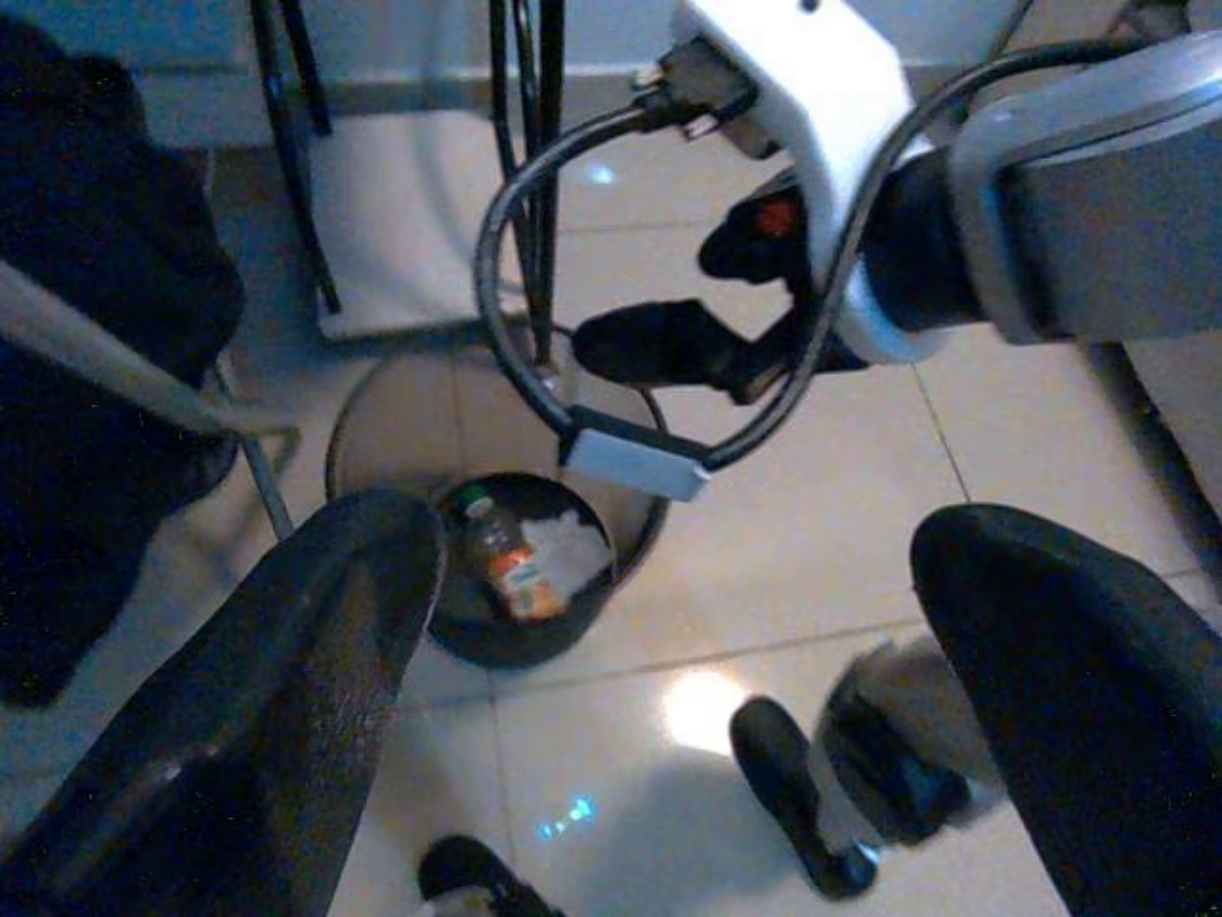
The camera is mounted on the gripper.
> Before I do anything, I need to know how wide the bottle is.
5.2 centimetres.
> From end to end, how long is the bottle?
14.0 centimetres.
